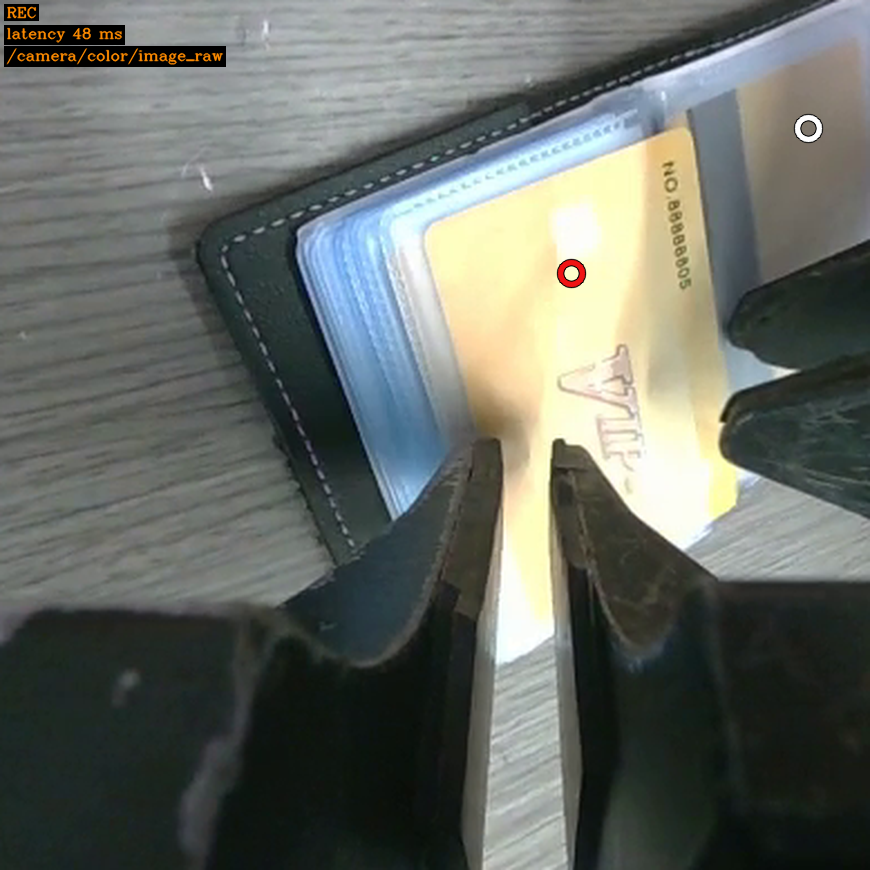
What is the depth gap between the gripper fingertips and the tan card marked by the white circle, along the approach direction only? 2.7 inches.
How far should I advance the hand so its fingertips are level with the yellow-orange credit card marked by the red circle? 1.1 inches.
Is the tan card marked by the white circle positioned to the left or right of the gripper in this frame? Right.
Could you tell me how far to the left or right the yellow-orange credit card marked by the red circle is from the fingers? 0.3 inches right.
